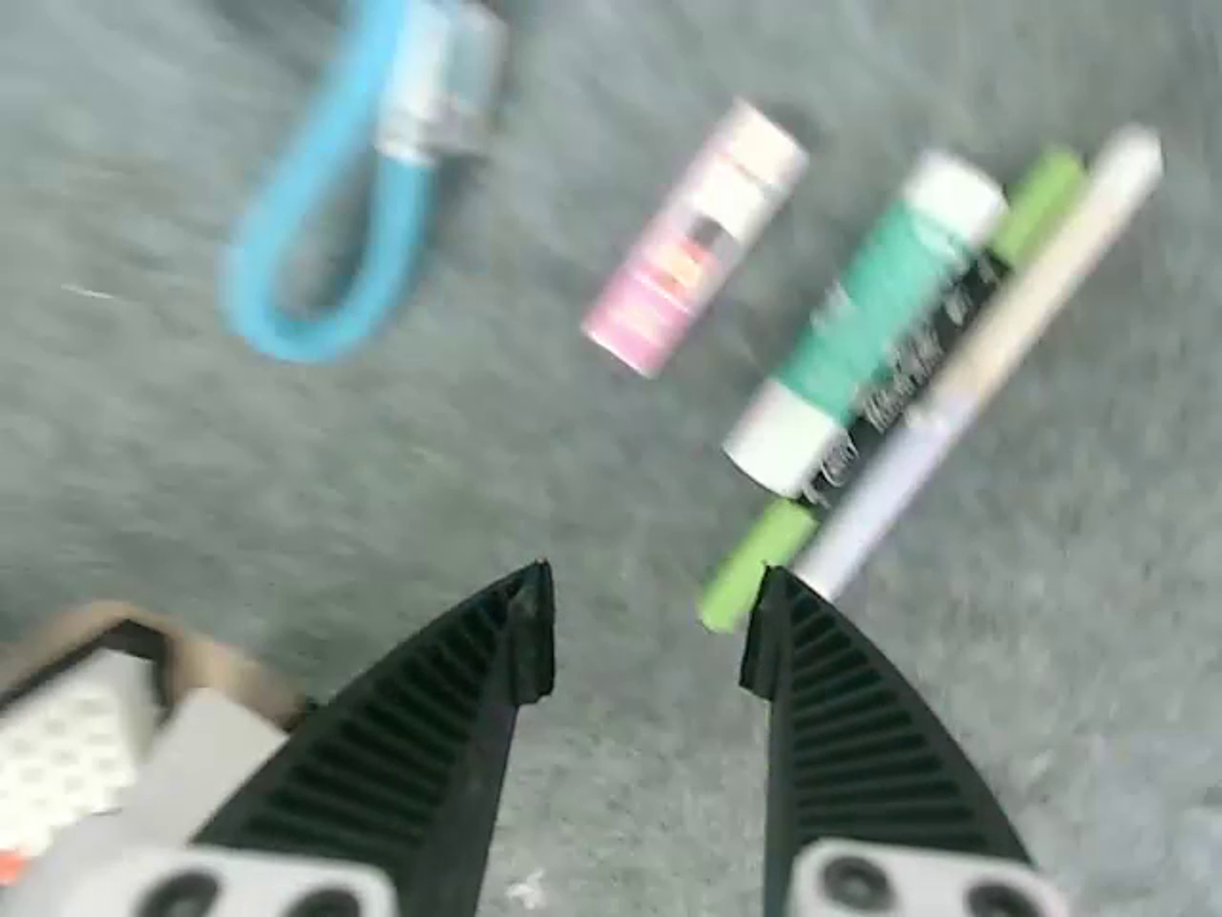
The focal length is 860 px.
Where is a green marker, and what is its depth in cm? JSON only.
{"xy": [1045, 195], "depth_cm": 19.7}
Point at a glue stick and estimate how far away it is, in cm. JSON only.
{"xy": [923, 243], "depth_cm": 18.6}
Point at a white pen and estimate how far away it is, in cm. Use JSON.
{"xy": [1127, 172], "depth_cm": 19.7}
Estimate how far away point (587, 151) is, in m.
0.193
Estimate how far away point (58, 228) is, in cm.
19.0
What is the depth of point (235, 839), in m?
0.078
